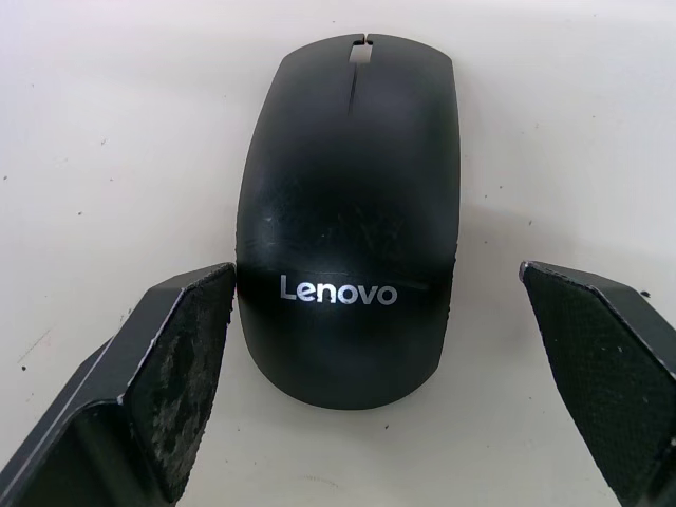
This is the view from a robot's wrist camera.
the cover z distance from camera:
0.09 meters
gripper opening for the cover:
0.05 meters
